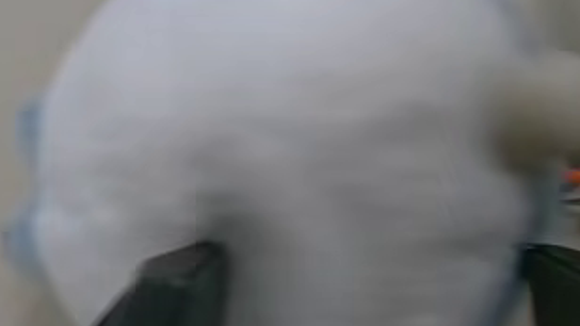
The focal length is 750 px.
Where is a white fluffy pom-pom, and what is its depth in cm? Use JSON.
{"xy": [298, 155], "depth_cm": 9.8}
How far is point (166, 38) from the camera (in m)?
0.106
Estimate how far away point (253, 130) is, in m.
0.099
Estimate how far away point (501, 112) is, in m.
0.103
